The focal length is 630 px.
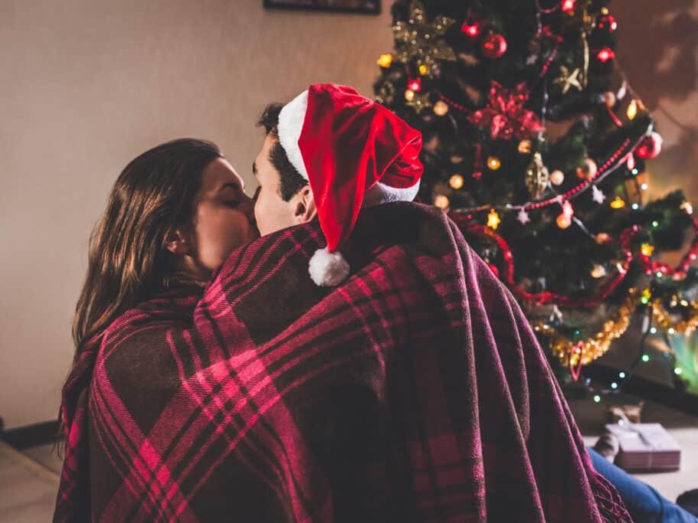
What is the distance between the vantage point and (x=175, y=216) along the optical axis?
1269 millimetres

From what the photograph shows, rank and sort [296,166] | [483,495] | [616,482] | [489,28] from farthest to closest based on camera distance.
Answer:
1. [489,28]
2. [616,482]
3. [296,166]
4. [483,495]

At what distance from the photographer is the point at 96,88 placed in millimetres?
2686

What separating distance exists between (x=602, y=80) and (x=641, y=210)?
57 centimetres

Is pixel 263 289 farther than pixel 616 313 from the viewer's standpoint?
No

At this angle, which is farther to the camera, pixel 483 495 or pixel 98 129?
pixel 98 129

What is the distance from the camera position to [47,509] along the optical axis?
6.92 ft

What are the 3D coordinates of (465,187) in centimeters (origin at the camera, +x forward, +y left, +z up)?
(261, -48, 31)

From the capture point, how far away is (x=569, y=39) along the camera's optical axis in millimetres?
2570

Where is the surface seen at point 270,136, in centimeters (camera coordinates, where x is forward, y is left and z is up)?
(118, 15, 24)

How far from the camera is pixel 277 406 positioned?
0.83 meters

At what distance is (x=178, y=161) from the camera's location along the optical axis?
1296 mm

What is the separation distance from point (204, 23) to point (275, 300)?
7.91 feet

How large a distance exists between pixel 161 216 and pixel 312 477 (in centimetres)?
68

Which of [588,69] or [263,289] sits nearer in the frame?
[263,289]

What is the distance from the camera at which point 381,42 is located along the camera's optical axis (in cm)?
349

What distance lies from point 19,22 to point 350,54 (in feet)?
5.30

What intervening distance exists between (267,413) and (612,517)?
644 millimetres

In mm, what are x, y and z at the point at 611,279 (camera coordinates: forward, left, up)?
(2748, -1143, -80)

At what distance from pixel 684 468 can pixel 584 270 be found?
839 millimetres

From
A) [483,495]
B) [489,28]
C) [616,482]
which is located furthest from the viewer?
[489,28]

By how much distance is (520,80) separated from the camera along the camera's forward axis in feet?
8.43

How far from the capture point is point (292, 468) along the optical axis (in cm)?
80
